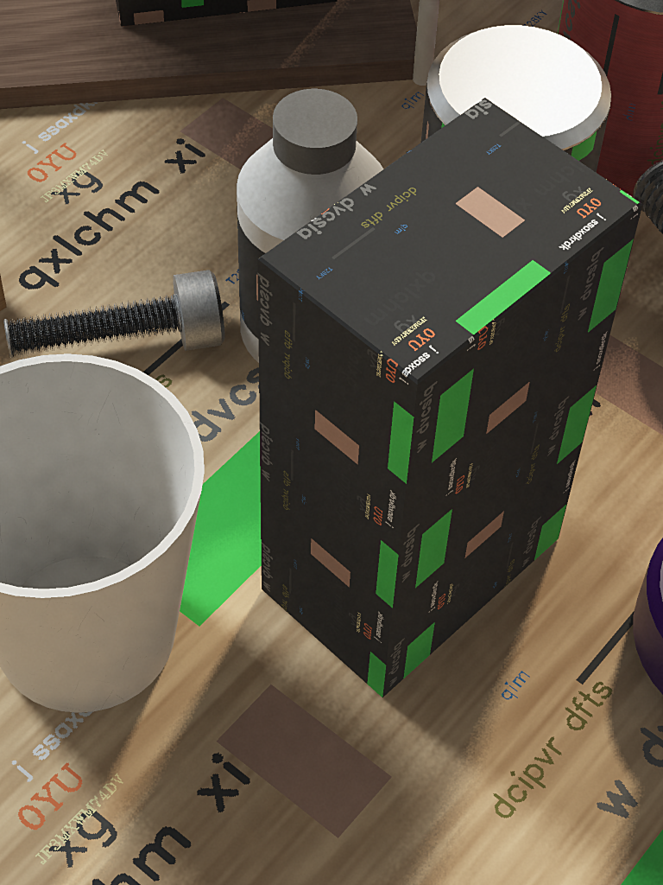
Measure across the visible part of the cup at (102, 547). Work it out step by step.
Actual span ≈ 12.4 cm
Endpoints: (102, 358), (102, 709)
Span in the image = 709 − 358 = 351 px
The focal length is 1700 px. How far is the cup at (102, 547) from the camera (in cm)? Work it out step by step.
Depth = focal length × actual span ÷ span in the image = 1700 × 12.4 ÷ 351 = 60.1 cm
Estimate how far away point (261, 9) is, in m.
0.79
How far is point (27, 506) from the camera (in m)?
0.59
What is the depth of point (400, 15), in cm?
78.8
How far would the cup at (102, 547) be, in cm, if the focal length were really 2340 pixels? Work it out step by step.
Depth = focal length × actual span ÷ span in the image = 2340 × 12.4 ÷ 351 = 82.7 cm
